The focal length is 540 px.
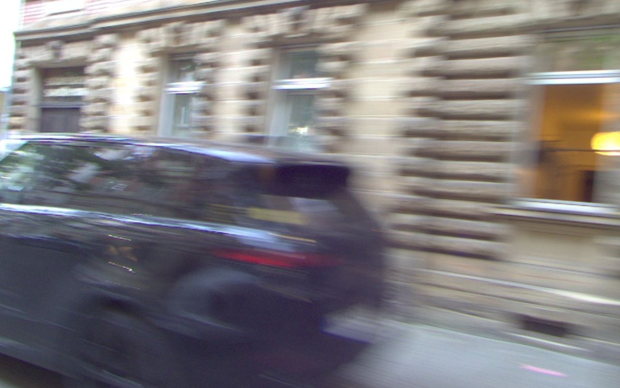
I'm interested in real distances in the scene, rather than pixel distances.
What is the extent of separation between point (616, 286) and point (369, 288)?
3.69 meters

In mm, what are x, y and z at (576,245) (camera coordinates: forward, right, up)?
(5797, 2942, -546)

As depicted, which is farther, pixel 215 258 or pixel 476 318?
pixel 476 318

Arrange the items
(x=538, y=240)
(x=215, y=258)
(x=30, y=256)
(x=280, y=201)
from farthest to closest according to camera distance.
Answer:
(x=538, y=240), (x=30, y=256), (x=280, y=201), (x=215, y=258)

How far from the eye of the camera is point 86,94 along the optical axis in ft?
37.0

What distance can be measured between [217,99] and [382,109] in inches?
114

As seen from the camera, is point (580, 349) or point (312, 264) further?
point (580, 349)

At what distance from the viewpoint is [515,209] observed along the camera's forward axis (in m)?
6.02

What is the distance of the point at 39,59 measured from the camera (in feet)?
38.3

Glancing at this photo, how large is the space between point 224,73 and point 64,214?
221 inches

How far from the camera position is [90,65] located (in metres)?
11.0

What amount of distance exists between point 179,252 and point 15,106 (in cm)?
1102

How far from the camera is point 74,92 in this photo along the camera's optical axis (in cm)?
1148

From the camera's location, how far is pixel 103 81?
10.3m

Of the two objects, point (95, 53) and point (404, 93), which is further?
point (95, 53)

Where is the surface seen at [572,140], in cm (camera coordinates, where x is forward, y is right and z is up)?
(1195, 592, 117)

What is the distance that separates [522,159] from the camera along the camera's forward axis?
628 centimetres

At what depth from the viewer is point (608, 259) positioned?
18.2 feet

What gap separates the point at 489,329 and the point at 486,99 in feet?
8.55

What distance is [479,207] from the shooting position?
631 cm

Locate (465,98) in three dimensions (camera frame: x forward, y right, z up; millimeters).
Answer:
(6553, 1895, 1120)

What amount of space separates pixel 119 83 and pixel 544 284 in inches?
312

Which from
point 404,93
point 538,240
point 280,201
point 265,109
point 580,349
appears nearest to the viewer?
point 280,201
